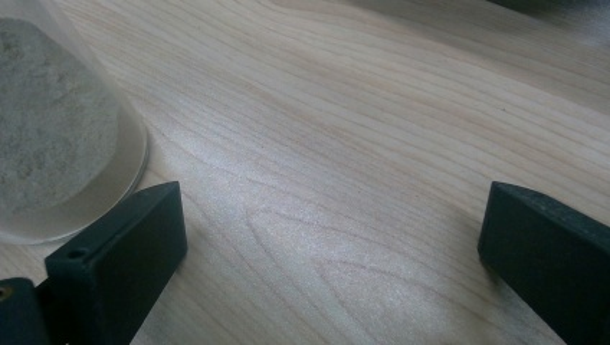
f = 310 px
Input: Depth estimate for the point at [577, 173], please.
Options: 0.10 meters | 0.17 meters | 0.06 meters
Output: 0.10 meters
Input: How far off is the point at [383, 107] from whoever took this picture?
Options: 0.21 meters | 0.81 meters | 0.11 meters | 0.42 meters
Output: 0.11 meters
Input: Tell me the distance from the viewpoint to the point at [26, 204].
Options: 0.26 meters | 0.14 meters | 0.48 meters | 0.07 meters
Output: 0.07 meters
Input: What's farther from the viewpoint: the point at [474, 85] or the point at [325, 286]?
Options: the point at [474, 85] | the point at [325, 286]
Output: the point at [474, 85]
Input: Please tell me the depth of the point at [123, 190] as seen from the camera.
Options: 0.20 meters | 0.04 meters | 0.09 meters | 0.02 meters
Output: 0.09 meters
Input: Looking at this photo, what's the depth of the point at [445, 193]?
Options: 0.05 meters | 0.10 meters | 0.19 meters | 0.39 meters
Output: 0.10 meters
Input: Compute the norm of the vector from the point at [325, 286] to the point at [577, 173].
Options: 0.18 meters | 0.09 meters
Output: 0.09 meters
